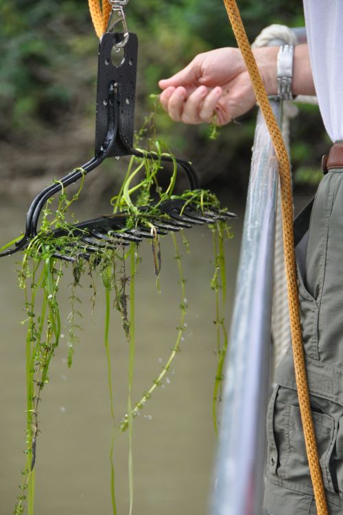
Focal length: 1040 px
1. Can you measure the spot at (335,106) to the wristwatch near (285,72)?
a. 28 cm
b. 55 cm
a.
2. Can you measure the cargo pocket near (296,445) to the spot at (243,296)?
a. 58 cm
b. 37 cm
b.
3. Can you measure the spot at (254,270) to the spot at (318,7)?
a. 84 cm
b. 18 cm
c. 39 cm
d. 9 cm
c.
4. Tell me how far into the scene the wristwatch near (285,72) sits, measured from the camera.
a. 503 cm
b. 154 cm
c. 339 cm
d. 228 cm
b.
5. Taking 250 cm as the threshold, is the cargo pocket near (296,445) beyond it from the camera?
a. No
b. Yes
a.
6. the camera and the spot at (318,7) more than 76 cm apart?
a. No
b. Yes
b.
